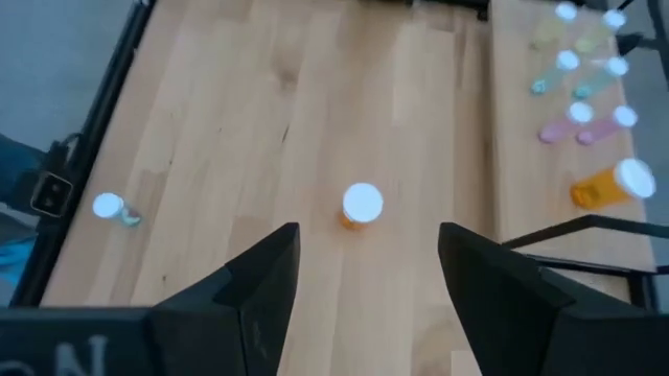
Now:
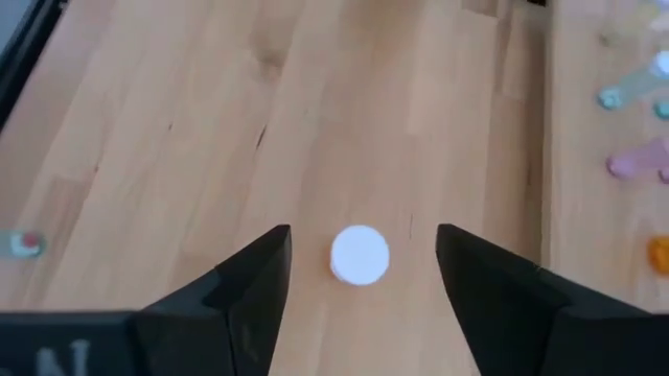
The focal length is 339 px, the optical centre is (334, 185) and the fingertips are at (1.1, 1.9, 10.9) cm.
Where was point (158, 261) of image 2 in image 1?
[219, 228]
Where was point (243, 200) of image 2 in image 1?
[276, 179]
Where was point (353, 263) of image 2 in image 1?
[359, 206]
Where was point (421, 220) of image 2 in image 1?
[407, 185]
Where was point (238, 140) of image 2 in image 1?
[269, 137]
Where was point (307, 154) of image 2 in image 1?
[320, 143]
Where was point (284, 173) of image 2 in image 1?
[305, 158]
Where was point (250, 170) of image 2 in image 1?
[280, 158]
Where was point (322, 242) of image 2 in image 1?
[336, 202]
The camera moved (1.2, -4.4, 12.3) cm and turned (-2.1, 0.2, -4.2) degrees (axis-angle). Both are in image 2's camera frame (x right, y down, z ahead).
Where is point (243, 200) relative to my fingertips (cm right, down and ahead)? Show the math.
Same point in image 1: (276, 179)
Lens distortion: small
With the camera's turn undone = (276, 179) rotated by (2.1, -0.2, 4.2) degrees = (276, 162)
Disparity in y = 162 - 200 = -38 px
Pixels from centre = 162 - 185 = -23 px
Depth = (focal length * move down - pixels from centre * move ahead) / disparity = (339 * (-4.4) - (-23) * 12.3) / (-38) = (-1491.6 - (-282.9)) / (-38) = -1208.7 / (-38) = 31.8 cm
Right of the camera = (x - centre x) * depth / focal length = (243 - 334) * 31.8 / 339 = -8.5 cm
Down from the camera = (y - centre y) * depth / focal length = (200 - 185) * 31.8 / 339 = 1.4 cm
Offset = (right, down, depth) - fingertips = (-8.5, 1.4, 31.8) - (1.1, 1.9, 10.9) = (-9.6, -0.5, 20.9) cm
If I closed now, would that point be between the fingertips? no
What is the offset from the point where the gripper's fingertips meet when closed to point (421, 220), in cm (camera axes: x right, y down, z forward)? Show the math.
Same point in image 1: (407, 185)
Lens distortion: small
With the camera's turn undone = (407, 185) rotated by (2.1, -0.2, 4.2) degrees = (406, 178)
Disparity in y = 178 - 220 = -42 px
Pixels from centre = 178 - 185 = -7 px
Depth = (focal length * move down - pixels from centre * move ahead) / disparity = (339 * (-4.4) - (-7) * 12.3) / (-42) = (-1491.6 - (-86.1)) / (-42) = -1405.5 / (-42) = 33.5 cm
Right of the camera ~ 8.8 cm
Down from the camera ~ 3.5 cm
Offset = (right, down, depth) - fingertips = (8.8, 3.5, 33.5) - (1.1, 1.9, 10.9) = (7.7, 1.6, 22.6) cm
If I closed now, would that point be between the fingertips? no
